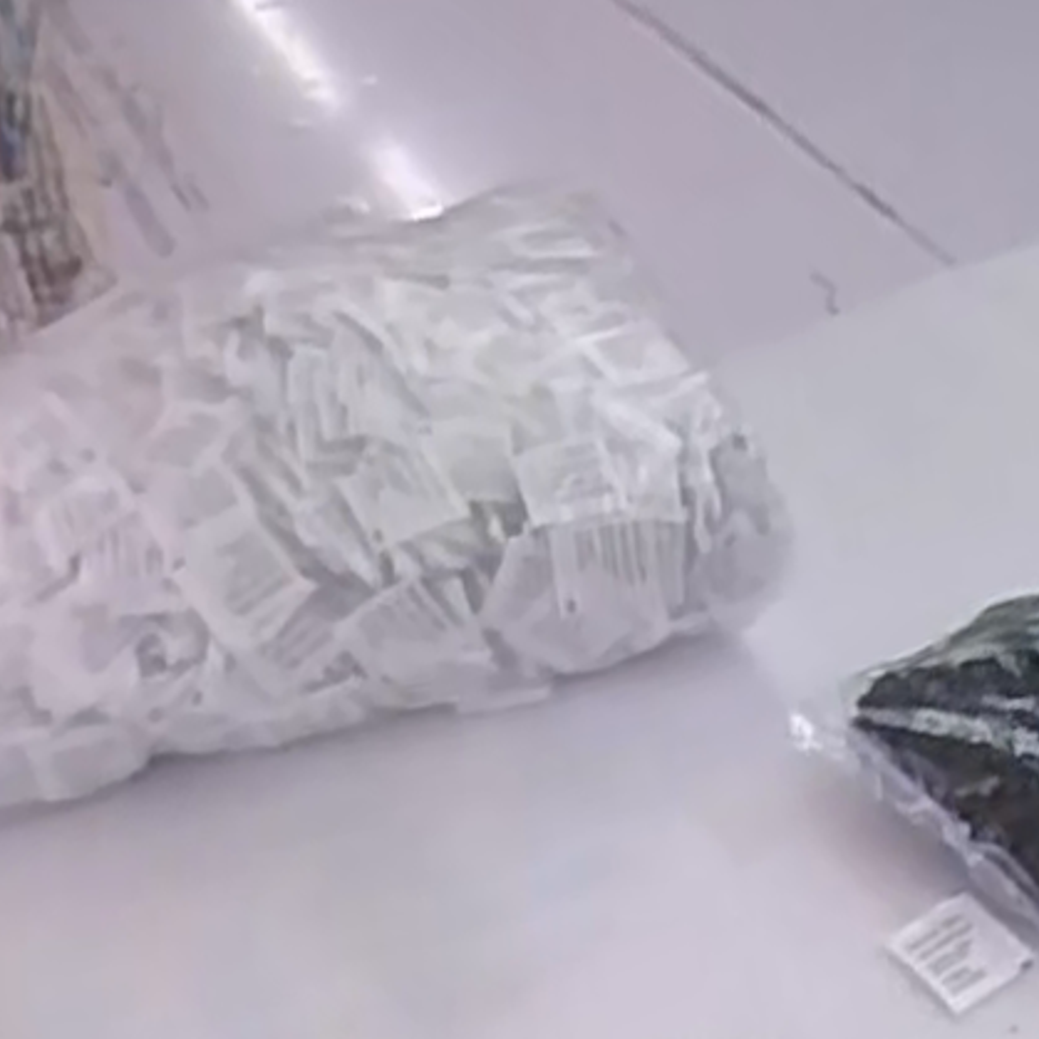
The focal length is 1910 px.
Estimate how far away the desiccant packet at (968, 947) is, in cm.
69.1
